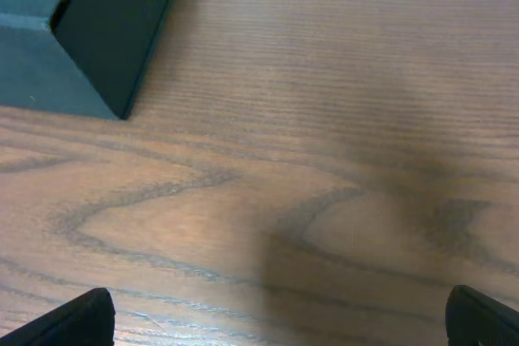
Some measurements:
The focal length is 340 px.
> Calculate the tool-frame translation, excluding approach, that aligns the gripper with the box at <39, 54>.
Move the gripper 124 mm left and 61 mm up.
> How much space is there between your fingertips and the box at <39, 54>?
It measures 182 mm.
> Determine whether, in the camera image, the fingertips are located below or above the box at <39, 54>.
The fingertips appear below the box at <39, 54> in the camera image.
